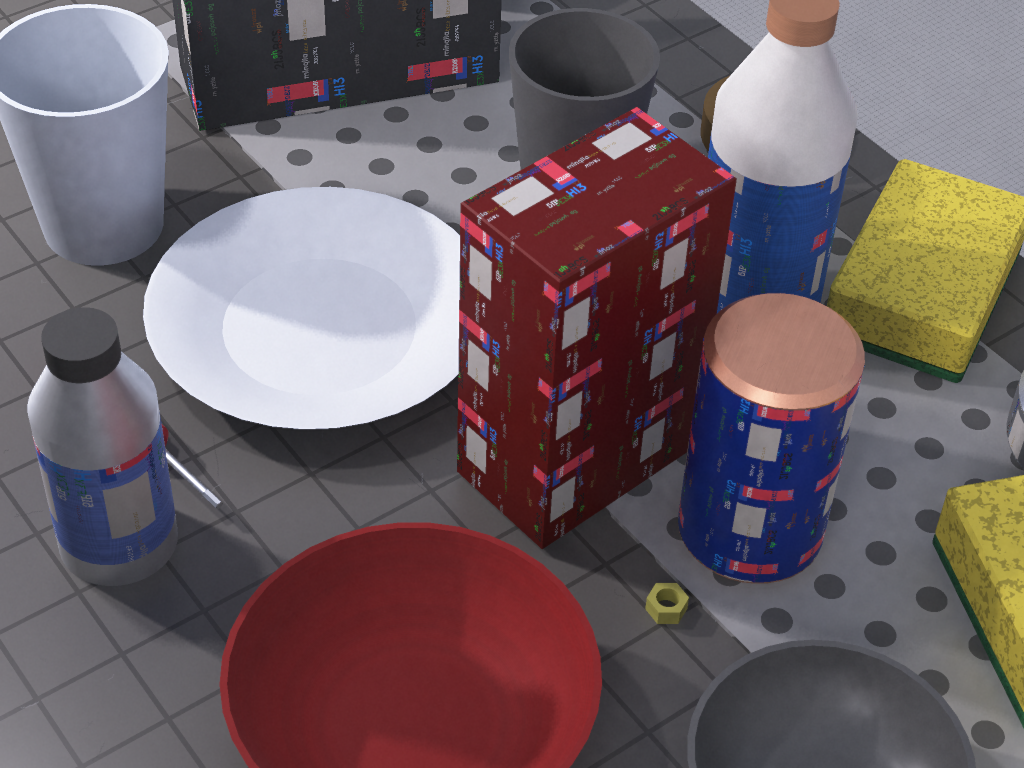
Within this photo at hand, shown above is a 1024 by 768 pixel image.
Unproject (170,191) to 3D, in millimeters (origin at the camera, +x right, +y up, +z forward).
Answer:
(-182, 102, 1027)

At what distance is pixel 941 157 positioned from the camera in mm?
2492

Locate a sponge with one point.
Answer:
[929, 268]

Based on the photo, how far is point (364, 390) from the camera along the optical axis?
920 mm

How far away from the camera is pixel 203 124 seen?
41.52 inches

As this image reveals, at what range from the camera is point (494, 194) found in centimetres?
77.7

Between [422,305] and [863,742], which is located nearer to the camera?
[863,742]

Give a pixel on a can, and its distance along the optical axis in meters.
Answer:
(768,435), 0.780 meters

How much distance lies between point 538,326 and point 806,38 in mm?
179

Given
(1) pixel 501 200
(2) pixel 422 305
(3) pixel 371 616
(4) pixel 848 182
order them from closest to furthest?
(1) pixel 501 200
(3) pixel 371 616
(2) pixel 422 305
(4) pixel 848 182

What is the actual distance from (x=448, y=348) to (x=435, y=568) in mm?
140

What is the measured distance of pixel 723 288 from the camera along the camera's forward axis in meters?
0.923

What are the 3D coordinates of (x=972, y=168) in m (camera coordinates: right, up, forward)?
(0.591, 0.277, 2.478)

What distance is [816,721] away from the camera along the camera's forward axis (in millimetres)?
799

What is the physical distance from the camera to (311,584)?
815 millimetres

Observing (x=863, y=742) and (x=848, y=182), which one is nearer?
(x=863, y=742)

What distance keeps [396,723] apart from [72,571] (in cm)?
16.5

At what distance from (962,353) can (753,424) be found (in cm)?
19.3

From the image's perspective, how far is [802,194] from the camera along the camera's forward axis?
87.1 centimetres
